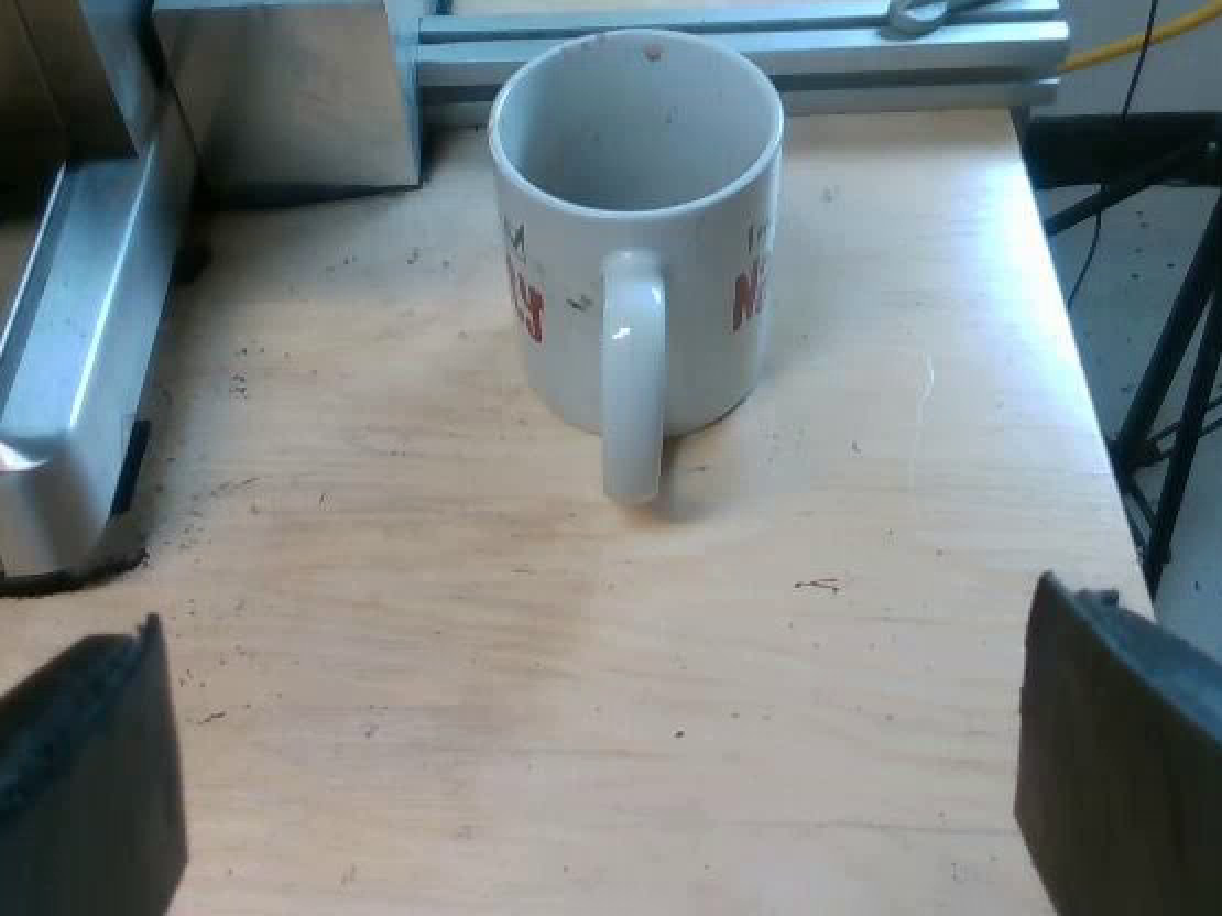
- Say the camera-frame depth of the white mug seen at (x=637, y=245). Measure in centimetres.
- In camera coordinates, the white mug seen at (x=637, y=245) has a depth of 35.9cm.
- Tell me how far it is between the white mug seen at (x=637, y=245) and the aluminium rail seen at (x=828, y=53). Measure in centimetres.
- A string stretched from the white mug seen at (x=637, y=245) to the aluminium rail seen at (x=828, y=53) would measure 18.2cm.
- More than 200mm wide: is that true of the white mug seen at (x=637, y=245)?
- No
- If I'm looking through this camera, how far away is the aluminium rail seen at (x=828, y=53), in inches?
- The z-distance from the camera to the aluminium rail seen at (x=828, y=53) is 19.6in.
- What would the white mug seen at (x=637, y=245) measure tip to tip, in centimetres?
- The physical length of the white mug seen at (x=637, y=245) comes to roughly 14.2cm.
